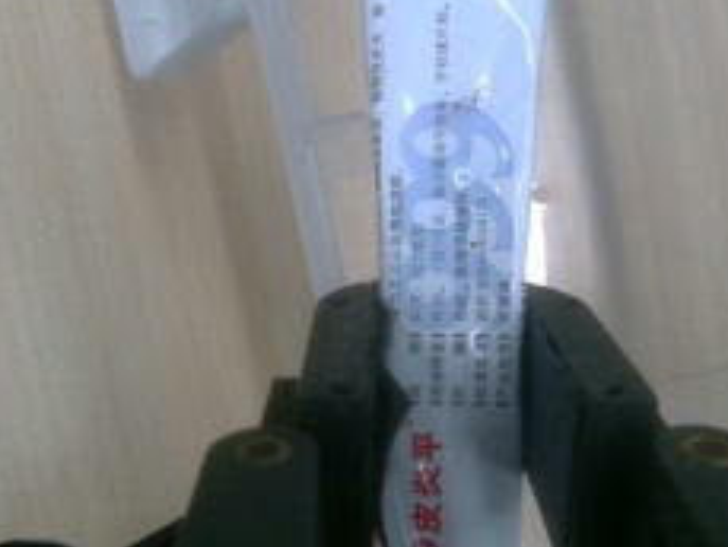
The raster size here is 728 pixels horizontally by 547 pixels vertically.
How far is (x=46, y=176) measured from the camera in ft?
0.729

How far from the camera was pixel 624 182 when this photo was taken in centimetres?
23.0

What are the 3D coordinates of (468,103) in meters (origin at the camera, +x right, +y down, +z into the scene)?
(0.013, -0.020, 0.083)

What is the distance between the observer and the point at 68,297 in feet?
0.739

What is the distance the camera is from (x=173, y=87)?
22.2cm

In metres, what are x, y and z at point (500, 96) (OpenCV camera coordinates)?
(0.016, -0.021, 0.083)

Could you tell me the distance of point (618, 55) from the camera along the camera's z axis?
8.94 inches

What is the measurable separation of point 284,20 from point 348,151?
0.149ft

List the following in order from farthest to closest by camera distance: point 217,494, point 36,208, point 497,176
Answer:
point 36,208
point 497,176
point 217,494

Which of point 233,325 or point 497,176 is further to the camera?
point 233,325

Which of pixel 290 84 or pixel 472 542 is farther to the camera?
pixel 290 84

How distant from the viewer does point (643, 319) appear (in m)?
0.234

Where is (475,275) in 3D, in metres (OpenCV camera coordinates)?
(0.014, 0.000, 0.086)

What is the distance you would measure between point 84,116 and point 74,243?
40mm

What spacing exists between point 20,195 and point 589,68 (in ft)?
0.618

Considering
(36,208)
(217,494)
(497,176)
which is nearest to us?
(217,494)

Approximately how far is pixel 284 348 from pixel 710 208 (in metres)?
0.152

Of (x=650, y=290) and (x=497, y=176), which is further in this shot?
(x=650, y=290)

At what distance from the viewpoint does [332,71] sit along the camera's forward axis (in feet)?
0.733

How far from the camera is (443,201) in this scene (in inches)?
3.33

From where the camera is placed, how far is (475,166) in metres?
0.084

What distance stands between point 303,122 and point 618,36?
0.107 metres

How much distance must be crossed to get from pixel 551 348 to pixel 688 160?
7.01 inches
